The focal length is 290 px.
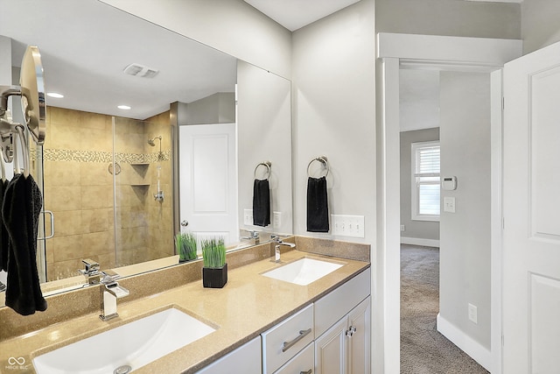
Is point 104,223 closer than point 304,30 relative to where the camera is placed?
Yes

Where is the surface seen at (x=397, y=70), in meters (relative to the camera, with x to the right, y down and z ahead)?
(0.70, -0.69, 1.72)

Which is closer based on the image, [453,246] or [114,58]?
[114,58]

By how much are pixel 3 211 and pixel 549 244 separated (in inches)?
89.5

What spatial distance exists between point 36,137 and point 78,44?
0.65 m

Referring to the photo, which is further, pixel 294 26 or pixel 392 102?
pixel 294 26

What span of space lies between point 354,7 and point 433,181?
5067 mm

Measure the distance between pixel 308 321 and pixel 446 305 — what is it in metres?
1.88

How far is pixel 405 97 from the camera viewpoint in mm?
4023

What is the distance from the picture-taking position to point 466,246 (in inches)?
87.8

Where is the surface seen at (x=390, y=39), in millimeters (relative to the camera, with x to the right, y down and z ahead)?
(652, -866, 1699)

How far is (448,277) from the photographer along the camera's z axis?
2.43 metres

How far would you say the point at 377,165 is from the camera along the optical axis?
1713 millimetres

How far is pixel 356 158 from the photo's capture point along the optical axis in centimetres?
178

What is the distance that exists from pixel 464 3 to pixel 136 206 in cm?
219

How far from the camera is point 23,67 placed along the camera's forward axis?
77cm

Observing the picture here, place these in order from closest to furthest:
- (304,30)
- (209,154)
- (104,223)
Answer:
(104,223) → (209,154) → (304,30)

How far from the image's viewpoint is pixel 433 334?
8.20 ft

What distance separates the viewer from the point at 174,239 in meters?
1.42

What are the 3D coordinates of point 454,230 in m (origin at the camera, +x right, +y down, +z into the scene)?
(1.43, 0.36, 2.36)

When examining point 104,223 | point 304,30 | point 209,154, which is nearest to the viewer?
point 104,223

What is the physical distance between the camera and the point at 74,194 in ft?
3.45

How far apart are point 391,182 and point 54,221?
1620mm
